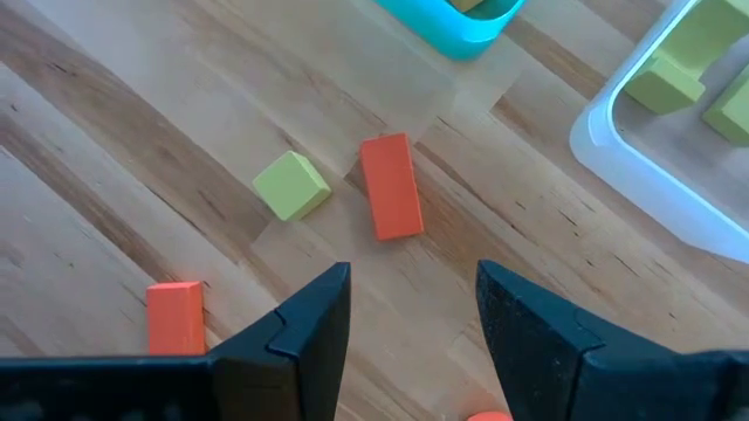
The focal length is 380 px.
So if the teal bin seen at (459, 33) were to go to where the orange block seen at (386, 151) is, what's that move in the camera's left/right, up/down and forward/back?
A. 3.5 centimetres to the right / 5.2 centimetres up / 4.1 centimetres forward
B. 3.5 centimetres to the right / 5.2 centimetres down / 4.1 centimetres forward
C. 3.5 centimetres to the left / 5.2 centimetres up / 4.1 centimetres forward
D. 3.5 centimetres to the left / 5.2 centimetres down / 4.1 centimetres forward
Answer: D. 3.5 centimetres to the left / 5.2 centimetres down / 4.1 centimetres forward
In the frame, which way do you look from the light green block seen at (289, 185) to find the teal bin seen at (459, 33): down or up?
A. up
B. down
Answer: A. up
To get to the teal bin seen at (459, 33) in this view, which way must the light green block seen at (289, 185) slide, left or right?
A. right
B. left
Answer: A. right
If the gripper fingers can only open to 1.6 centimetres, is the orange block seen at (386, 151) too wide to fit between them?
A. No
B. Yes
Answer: B. Yes
